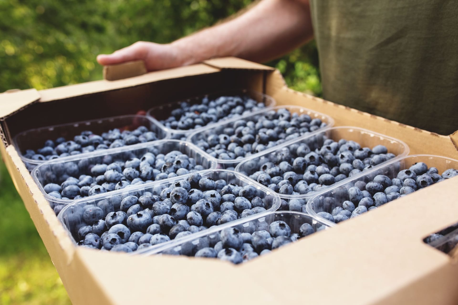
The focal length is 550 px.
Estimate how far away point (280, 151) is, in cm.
53.2
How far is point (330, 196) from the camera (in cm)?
45.4
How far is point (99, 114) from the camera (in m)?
0.646
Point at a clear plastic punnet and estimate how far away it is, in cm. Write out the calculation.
Pixel: (156, 187)
Endpoints: (59, 213), (274, 193)
Size in the image = sqrt((274 - 59)**2 + (213 - 193)**2) = 216 px
True size ~ 18.0 cm
Depth = focal length * true size / size in the image = 550 * 18.0 / 216 = 45.8 cm
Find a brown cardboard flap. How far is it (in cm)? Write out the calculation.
Pixel: (123, 83)
Endpoints: (41, 96), (218, 69)
Size in the image = sqrt((218 - 41)**2 + (96 - 69)**2) = 179 px
True size ~ 19.9 cm
Depth = focal length * true size / size in the image = 550 * 19.9 / 179 = 61.1 cm
